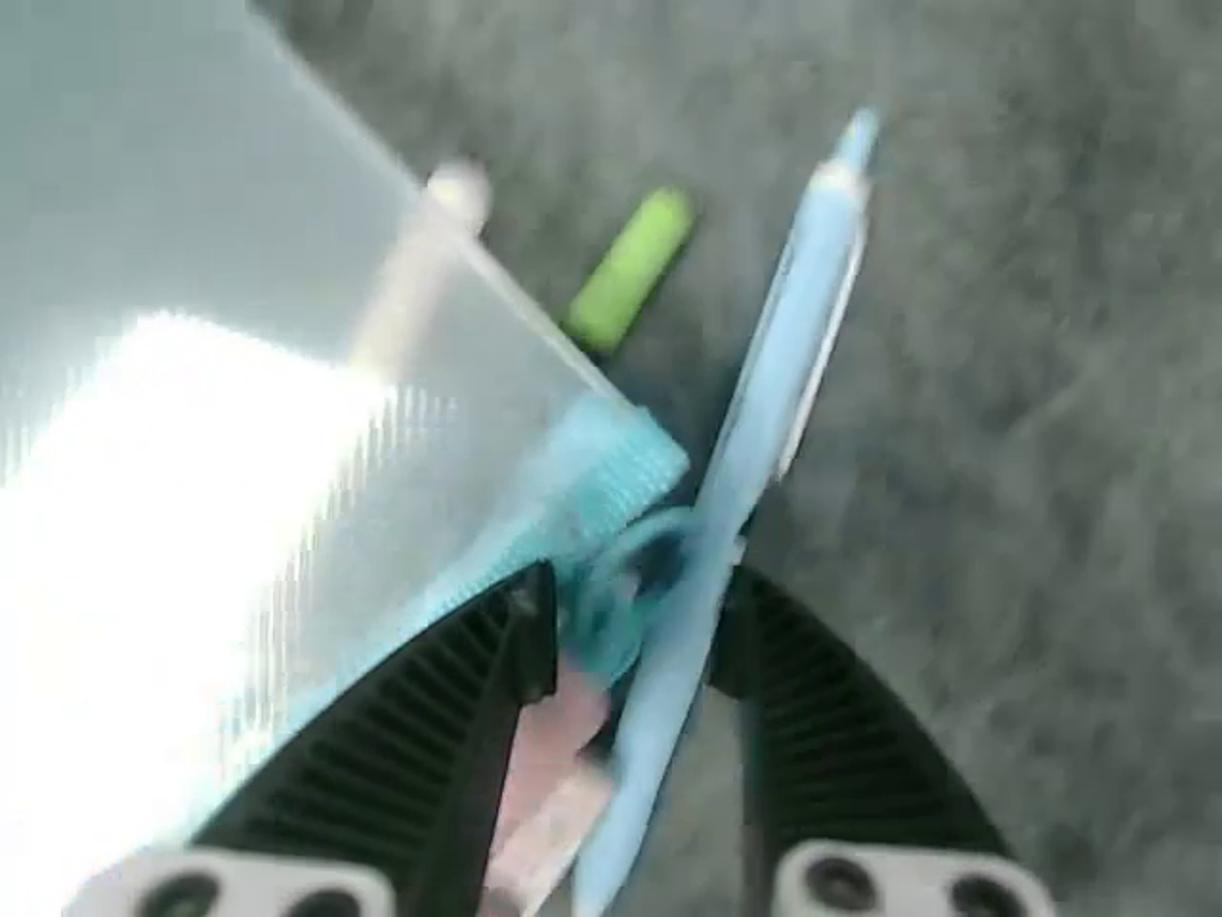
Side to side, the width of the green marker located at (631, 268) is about 1.0cm.
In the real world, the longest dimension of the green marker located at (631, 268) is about 3.2cm.
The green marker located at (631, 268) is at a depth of 14.3cm.
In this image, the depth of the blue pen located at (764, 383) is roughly 14.7cm.
